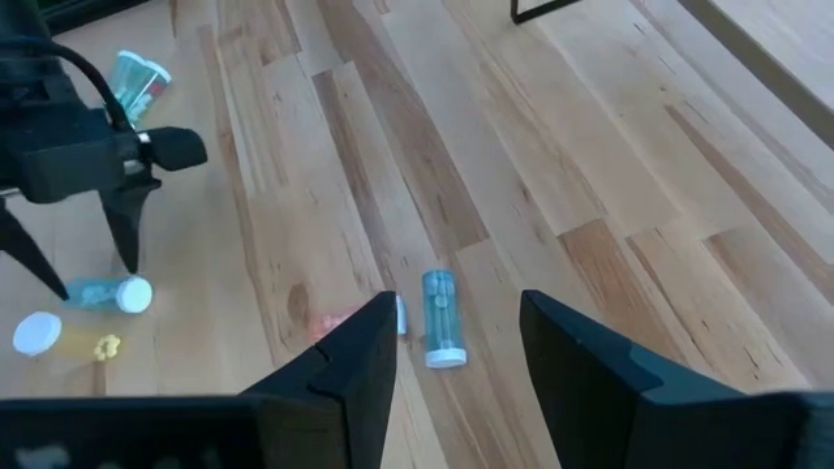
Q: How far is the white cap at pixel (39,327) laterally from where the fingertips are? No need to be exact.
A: It's 26 centimeters to the left.
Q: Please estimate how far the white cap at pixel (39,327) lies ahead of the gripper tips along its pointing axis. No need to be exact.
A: Estimated 14 centimeters.
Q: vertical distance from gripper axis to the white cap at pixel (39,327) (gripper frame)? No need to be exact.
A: Jog 10 centimeters down.
